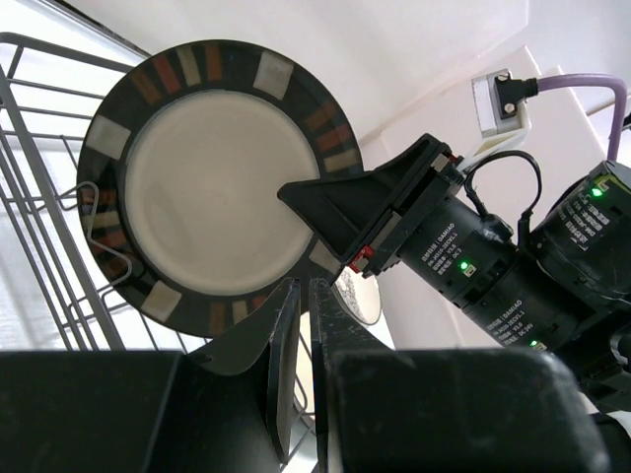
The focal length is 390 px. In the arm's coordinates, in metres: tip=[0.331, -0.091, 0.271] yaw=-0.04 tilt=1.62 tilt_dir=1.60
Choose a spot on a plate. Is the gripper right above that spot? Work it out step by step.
Plate: pixel (207, 187)
Spot straight below the gripper: (5, 423)
Gap right in the picture ≈ 0.002 m
Gap up in the picture ≈ 0.138 m
Picture right, in the arm's axes = (cos(yaw), sin(yaw)) = (cos(-0.04), sin(-0.04)) = (0.999, -0.040)
Picture up, in the arm's axes = (-sin(yaw), cos(yaw)) = (0.040, 0.999)
Move = gap right × picture right + gap up × picture up = 0.002 × (0.999, -0.040) + 0.138 × (0.040, 0.999) = (0.008, 0.138) m
New position = tip + move = (0.331, -0.091) + (0.008, 0.138) = (0.339, 0.047) m
Distance to move = √(0.008² + 0.138²) = 0.138 m
Lined up (within 0.02 m)? 0.138 ≥ 0.02, so no
